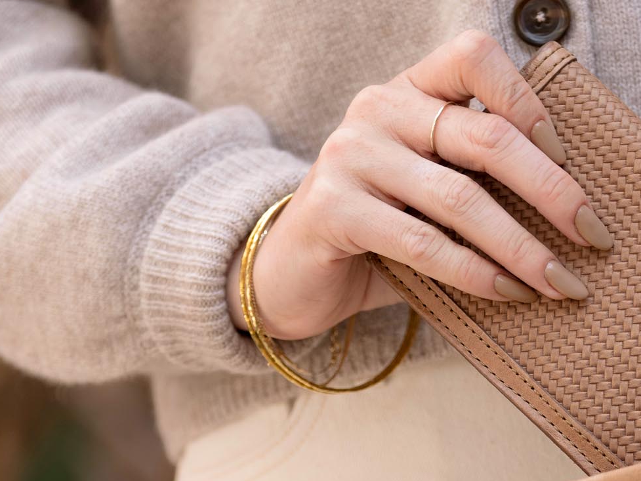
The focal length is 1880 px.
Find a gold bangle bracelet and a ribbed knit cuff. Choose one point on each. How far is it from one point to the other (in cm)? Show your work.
Gold bangle bracelet: at (274, 348), depth: about 76.6 cm
Ribbed knit cuff: at (208, 256), depth: about 74.9 cm
Offset across the image: about 4.3 cm
Depth offset = 76.6 - 74.9 = 1.7 cm
Total distance = sqrt(offset across the image^2 + depth offset^2) = sqrt(4.3^2 + 1.7^2) = 4.6 cm
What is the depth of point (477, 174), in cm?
70.3
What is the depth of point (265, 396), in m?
0.823
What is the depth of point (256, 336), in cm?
75.7
